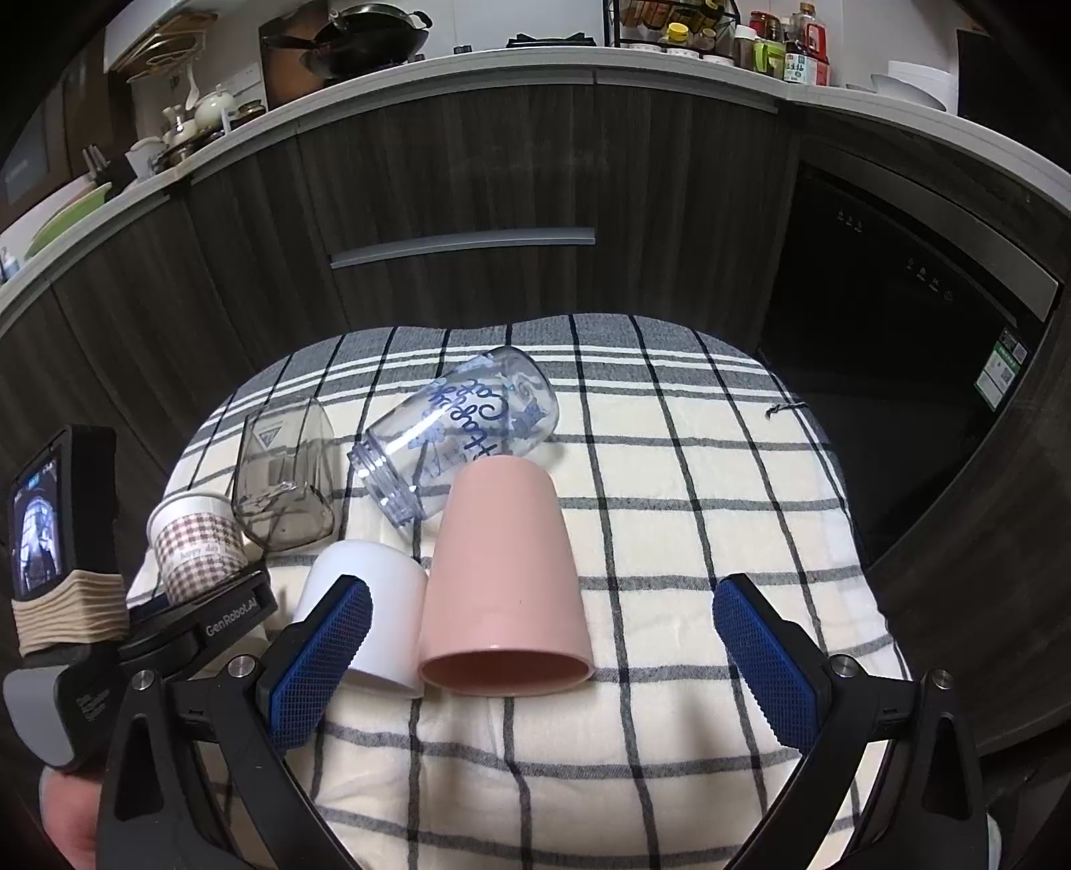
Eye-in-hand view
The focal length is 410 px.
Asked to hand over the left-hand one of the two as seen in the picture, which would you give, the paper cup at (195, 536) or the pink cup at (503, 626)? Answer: the paper cup
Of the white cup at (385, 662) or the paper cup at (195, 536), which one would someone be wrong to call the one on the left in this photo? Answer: the white cup
